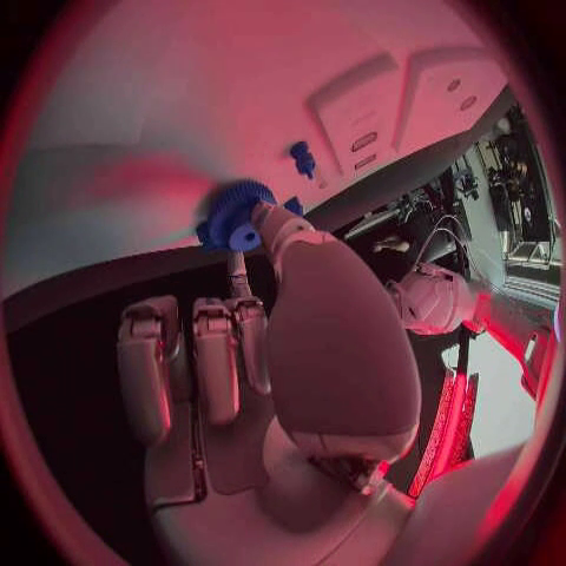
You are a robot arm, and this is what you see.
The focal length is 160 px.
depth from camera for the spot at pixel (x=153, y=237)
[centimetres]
11.3cm.

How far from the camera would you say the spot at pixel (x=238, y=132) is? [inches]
2.7in.

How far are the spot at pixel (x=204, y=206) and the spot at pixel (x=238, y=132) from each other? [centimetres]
6.4cm.

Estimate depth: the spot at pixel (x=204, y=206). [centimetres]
11.7cm.

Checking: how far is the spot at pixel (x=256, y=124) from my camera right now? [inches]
2.7in.

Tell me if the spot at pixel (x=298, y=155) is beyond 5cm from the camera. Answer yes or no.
Yes.

